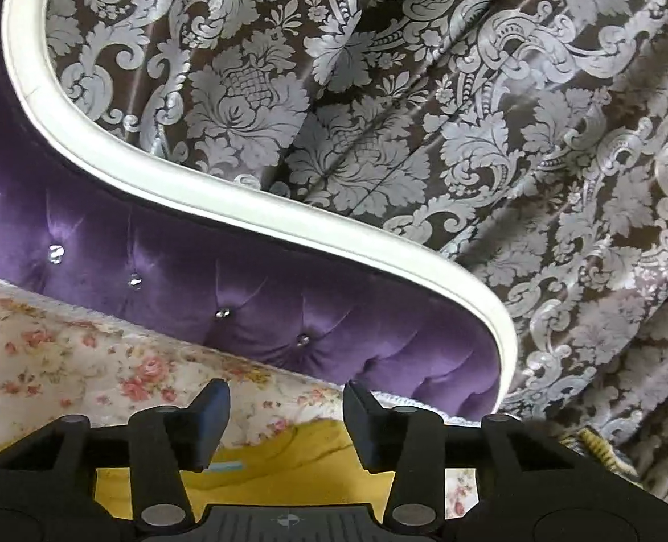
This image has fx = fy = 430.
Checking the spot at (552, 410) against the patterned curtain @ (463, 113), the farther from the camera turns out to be the spot at (552, 410).
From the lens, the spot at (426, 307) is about 20.5 inches away.
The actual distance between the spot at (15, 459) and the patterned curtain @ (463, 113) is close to 17.6 inches.
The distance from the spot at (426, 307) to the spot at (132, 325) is 13.5 inches.
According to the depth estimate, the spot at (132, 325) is 15.4 inches from the camera.
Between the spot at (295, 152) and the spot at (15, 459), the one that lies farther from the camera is the spot at (295, 152).
